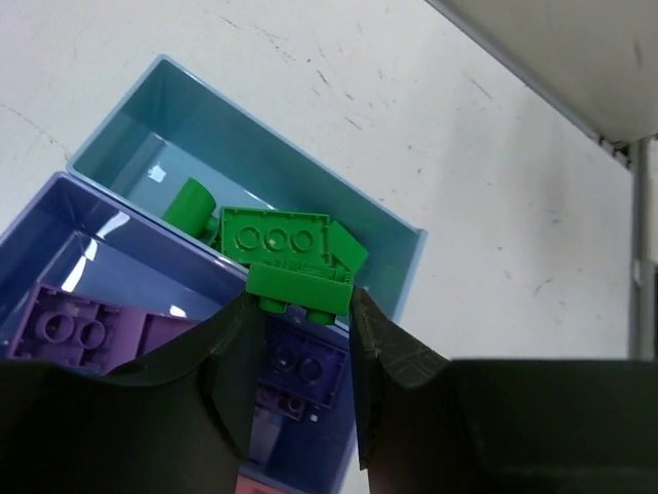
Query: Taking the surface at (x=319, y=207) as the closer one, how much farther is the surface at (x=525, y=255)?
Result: 13 cm
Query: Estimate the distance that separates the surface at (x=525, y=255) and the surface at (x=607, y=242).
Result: 14 cm
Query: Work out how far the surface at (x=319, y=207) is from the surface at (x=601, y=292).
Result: 35 cm
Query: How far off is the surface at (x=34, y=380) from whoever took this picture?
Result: 4 cm
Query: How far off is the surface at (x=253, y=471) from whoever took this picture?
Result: 17 cm
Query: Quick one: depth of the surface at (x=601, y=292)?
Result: 42 cm
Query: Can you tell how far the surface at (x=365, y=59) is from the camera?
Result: 35 cm
